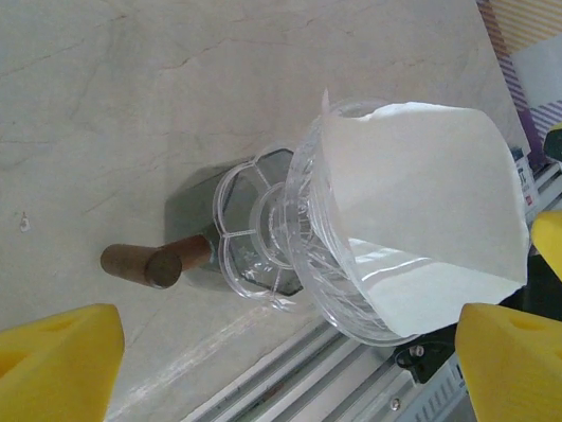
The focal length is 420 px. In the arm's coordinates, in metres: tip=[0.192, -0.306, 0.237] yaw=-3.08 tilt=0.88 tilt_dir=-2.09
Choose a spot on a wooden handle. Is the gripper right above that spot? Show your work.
Wooden handle: pixel (149, 264)
Spot straight below the gripper: (102, 291)
Gap right in the image ≈ 0.003 m
Gap up in the image ≈ 0.016 m
Image right, in the arm's axes = (cos(yaw), sin(yaw)) = (cos(-3.08), sin(-3.08)) = (-0.998, -0.062)
Image up, in the arm's axes = (-sin(yaw), cos(yaw)) = (0.062, -0.998)
Move = gap right × image right + gap up × image up = 0.003 × (-0.998, -0.062) + 0.016 × (0.062, -0.998) = (-0.002, -0.016) m
Target = tip + move = (0.192, -0.306) + (-0.002, -0.016) = (0.190, -0.322) m
Distance to move = √((-0.002)² + (-0.016)²) = 0.016 m
Lined up (within 0.02 m)? 0.016 < 0.02, so yes
